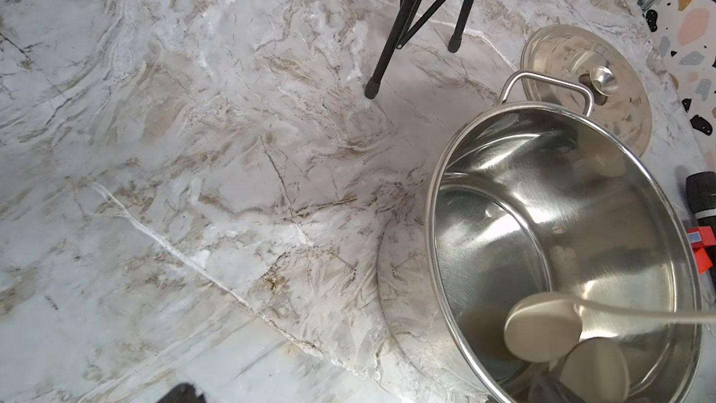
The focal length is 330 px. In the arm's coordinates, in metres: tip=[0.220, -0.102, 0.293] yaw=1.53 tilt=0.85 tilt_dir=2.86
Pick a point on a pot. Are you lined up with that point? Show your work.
Pot: at (541, 209)
Going straight down, the gripper lands at: (298, 355)
Gap right in the image ≈ 0.300 m
Gap up in the image ≈ 0.162 m
Image right, in the arm's axes = (cos(yaw), sin(yaw)) = (cos(1.53), sin(1.53)) = (0.041, 0.999)
Image up, in the arm's axes = (-sin(yaw), cos(yaw)) = (-0.999, 0.041)
Move = gap right × image right + gap up × image up = 0.300 × (0.041, 0.999) + 0.162 × (-0.999, 0.041) = (-0.150, 0.306) m
Goal = tip + move = (0.220, -0.102) + (-0.150, 0.306) = (0.070, 0.204) m
Length of the move = √((-0.150)² + 0.306²) = 0.341 m
Lined up (within 0.02 m)? 0.341 ≥ 0.02, so no
